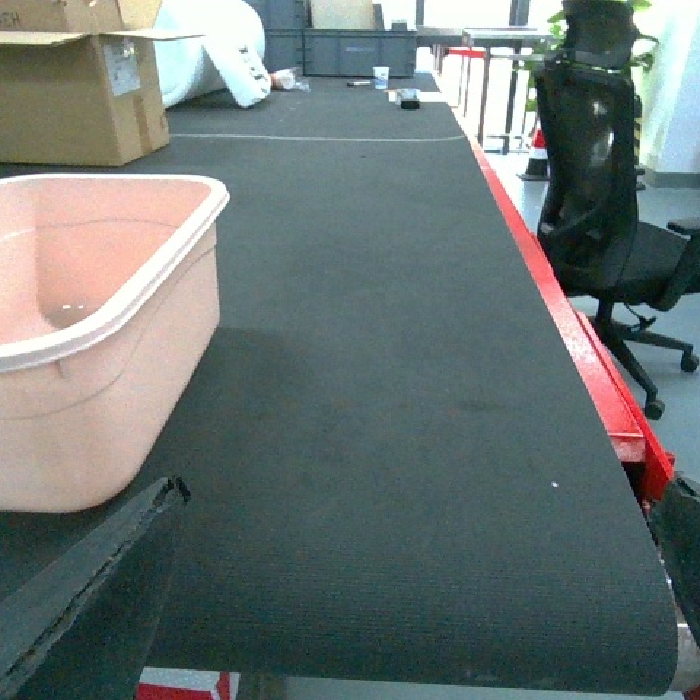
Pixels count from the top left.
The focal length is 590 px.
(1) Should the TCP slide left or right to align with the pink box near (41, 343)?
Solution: left
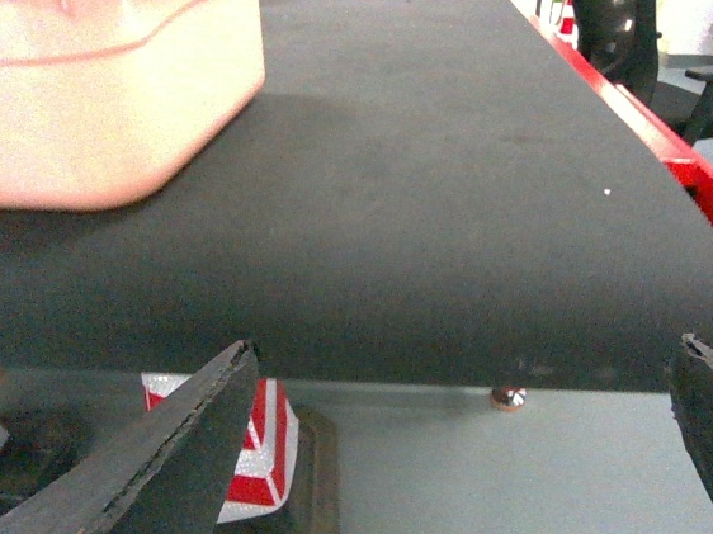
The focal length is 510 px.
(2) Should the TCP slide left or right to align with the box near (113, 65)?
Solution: left
